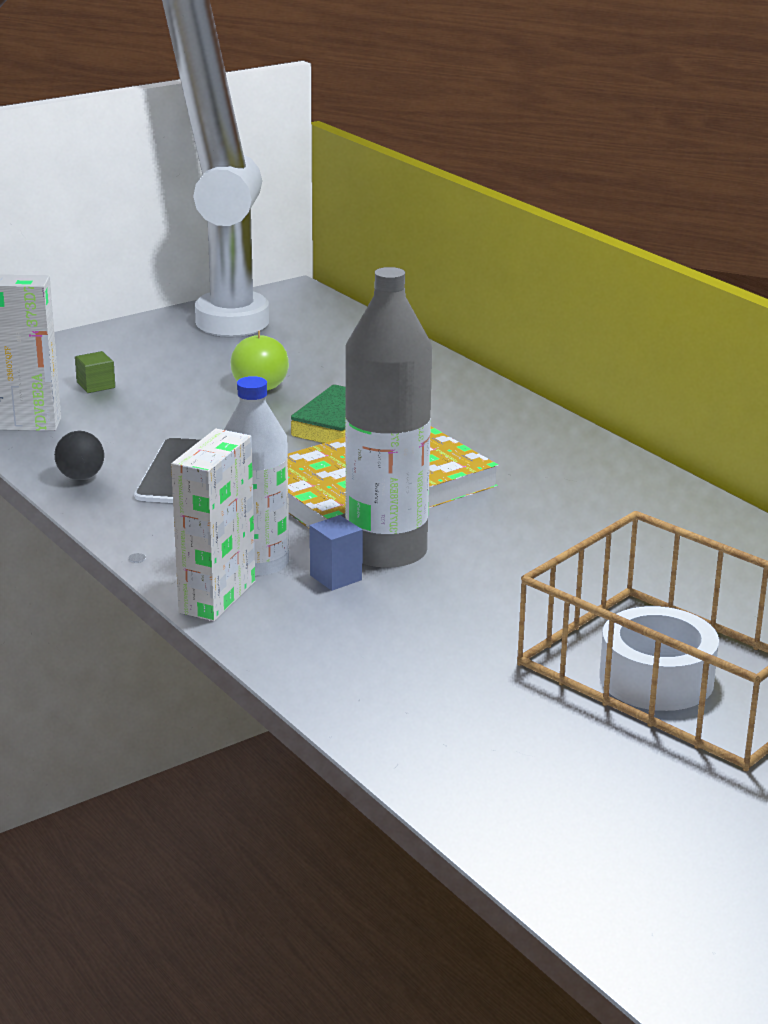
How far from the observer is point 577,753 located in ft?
5.14

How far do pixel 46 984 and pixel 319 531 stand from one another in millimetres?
973

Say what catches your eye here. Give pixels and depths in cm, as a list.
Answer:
- block (95,372): 225.1 cm

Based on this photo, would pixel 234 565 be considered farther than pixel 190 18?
No

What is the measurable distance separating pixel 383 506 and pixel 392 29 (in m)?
3.57

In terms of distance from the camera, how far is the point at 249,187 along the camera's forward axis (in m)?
2.35

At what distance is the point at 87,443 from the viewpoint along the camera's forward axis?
200.9 centimetres

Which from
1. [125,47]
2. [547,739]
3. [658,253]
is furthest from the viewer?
[125,47]

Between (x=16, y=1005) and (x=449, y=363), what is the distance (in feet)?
3.43

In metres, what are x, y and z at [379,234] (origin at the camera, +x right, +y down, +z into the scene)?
(-0.006, -0.391, 2.495)

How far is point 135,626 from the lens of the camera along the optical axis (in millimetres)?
2728

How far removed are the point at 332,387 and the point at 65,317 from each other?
0.46m

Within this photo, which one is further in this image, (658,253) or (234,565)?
(658,253)

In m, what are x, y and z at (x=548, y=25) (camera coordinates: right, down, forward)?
(0.459, -1.357, 4.937)

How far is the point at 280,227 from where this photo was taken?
8.535ft

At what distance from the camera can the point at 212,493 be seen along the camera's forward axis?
5.579 ft

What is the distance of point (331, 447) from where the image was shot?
2059 millimetres

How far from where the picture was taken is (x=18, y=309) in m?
2.08
